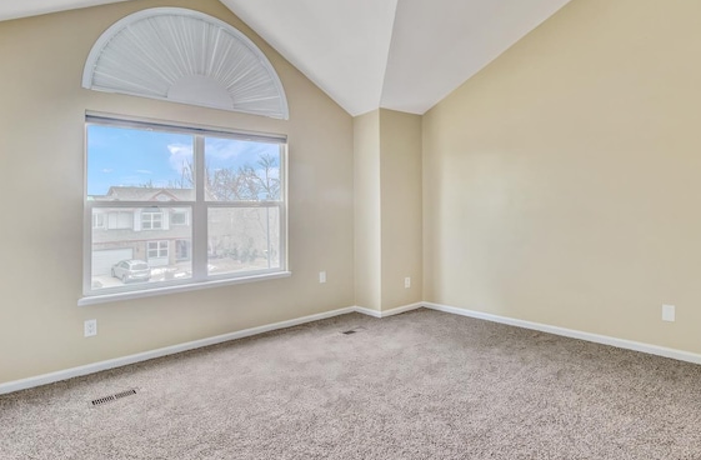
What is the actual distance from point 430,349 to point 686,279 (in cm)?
197

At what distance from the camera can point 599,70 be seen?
10.5ft

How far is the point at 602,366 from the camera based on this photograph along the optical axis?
9.23ft

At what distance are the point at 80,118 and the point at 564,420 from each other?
145 inches

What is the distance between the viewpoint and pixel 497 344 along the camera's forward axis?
3356 millimetres

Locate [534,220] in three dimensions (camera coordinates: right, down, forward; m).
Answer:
(1.75, -0.09, 3.69)

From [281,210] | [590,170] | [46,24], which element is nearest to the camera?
[46,24]

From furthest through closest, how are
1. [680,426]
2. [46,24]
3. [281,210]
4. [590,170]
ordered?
[281,210] → [590,170] → [46,24] → [680,426]

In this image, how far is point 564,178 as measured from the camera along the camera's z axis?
3.47 meters

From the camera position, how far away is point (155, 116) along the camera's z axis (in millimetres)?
3201

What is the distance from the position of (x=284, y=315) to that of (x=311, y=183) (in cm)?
140

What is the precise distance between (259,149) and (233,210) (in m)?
0.66

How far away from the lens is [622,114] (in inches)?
122

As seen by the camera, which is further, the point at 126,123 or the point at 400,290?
the point at 400,290

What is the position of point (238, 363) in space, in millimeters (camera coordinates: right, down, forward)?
(-863, 1023, 3062)

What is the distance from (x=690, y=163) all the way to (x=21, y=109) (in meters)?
4.68

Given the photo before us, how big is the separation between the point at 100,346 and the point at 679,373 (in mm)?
4136

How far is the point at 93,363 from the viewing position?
295 cm

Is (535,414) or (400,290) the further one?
(400,290)

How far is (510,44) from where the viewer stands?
3737 mm

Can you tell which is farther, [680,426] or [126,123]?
[126,123]

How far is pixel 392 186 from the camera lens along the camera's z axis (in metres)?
4.37

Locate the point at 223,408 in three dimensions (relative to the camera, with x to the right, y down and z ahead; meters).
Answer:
(-0.75, 1.05, 2.36)
